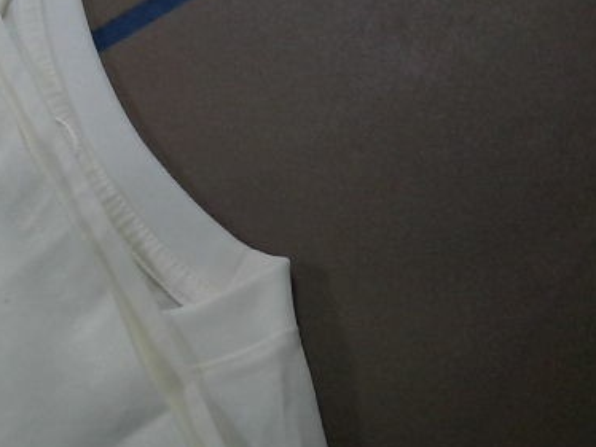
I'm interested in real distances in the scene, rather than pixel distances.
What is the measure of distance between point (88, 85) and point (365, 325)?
0.136 metres

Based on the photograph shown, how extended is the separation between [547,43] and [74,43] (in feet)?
0.545

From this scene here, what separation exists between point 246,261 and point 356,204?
0.039 meters

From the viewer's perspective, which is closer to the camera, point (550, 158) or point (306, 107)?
point (550, 158)

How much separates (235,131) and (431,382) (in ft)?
0.345

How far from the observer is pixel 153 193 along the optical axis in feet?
0.830

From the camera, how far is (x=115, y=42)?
0.274 metres

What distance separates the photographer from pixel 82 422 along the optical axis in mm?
231

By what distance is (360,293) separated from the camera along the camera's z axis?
229 millimetres

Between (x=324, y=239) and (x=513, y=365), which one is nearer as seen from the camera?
(x=513, y=365)

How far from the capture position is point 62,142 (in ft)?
0.865

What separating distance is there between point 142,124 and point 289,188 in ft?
0.200

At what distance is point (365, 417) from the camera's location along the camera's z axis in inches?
8.61

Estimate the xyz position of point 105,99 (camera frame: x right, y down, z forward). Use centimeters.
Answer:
(-7.1, -4.6, 26.8)

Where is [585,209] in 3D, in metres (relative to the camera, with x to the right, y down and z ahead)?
(0.083, -0.004, 0.223)

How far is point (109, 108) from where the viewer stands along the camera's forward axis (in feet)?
0.875

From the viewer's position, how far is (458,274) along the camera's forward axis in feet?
0.738

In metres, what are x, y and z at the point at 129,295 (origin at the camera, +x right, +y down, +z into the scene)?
(-0.056, 0.024, 0.240)

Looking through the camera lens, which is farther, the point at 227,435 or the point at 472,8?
the point at 472,8

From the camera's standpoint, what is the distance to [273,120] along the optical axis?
252 mm
